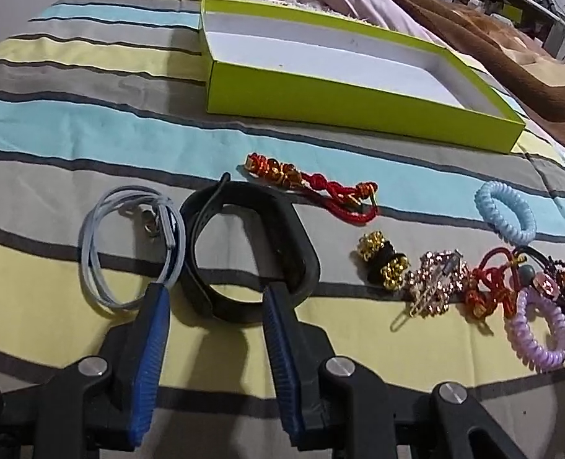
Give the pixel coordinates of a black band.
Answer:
(251, 250)

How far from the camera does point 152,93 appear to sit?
0.717 ft

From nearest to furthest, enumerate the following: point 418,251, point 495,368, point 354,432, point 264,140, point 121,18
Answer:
point 354,432
point 495,368
point 418,251
point 264,140
point 121,18

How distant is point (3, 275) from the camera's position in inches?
4.57

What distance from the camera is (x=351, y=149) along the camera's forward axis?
0.761 ft

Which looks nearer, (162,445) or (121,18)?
(162,445)

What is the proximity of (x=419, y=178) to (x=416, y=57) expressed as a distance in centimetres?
21.8

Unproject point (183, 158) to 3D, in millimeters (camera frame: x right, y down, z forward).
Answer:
(-50, -36, 187)

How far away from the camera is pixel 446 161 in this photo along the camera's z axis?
25.8cm

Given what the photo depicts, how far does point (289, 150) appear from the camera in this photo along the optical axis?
0.214 m

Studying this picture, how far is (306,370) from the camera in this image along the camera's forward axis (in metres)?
0.083

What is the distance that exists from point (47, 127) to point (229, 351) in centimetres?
15.3

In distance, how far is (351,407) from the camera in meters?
0.071

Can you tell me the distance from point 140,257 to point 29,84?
15.7 centimetres

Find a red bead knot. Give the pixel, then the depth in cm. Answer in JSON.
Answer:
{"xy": [489, 287], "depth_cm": 17.0}

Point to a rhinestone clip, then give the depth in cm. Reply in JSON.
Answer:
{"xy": [433, 287], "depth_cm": 17.3}

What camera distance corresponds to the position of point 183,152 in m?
0.189

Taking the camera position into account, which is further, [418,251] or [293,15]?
[293,15]

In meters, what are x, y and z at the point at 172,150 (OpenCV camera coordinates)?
(-0.057, -0.041, 0.189)

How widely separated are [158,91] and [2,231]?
0.135m

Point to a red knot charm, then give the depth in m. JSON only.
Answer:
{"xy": [313, 184], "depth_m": 0.189}

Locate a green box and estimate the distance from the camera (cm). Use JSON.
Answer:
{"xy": [344, 95], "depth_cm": 22.2}
